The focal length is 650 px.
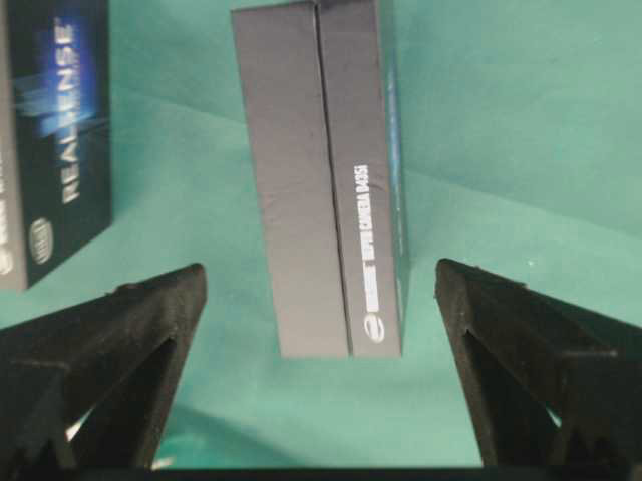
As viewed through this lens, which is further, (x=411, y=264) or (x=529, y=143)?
(x=411, y=264)

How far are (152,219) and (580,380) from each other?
306 mm

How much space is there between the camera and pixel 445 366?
37.0cm

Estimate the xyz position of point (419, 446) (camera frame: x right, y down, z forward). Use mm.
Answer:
(62, 119, 393)

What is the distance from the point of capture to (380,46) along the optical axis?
22.7cm

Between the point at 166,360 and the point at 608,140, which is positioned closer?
the point at 166,360

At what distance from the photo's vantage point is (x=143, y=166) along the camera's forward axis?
0.353m

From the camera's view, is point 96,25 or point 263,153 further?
point 96,25

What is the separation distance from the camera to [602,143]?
1.025 ft

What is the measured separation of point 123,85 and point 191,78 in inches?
1.45

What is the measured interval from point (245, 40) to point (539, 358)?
0.171m

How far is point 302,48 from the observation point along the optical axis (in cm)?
23.0

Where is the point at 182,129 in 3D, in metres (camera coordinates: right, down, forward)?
(-0.071, -0.063, 0.341)

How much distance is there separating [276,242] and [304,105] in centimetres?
5.6

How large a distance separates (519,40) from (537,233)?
0.097 meters

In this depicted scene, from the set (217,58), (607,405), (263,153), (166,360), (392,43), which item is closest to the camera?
(607,405)

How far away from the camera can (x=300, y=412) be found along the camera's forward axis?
397 mm

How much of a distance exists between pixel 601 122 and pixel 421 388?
0.174m

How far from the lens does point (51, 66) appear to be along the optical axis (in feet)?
0.918

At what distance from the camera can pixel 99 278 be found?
38.3 cm

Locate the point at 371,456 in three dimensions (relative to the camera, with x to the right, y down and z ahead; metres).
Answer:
(0.034, 0.127, 0.400)

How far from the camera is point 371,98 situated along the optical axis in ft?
0.764

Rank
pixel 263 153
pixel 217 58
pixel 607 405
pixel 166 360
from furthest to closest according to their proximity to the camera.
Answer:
pixel 217 58 > pixel 263 153 > pixel 166 360 > pixel 607 405
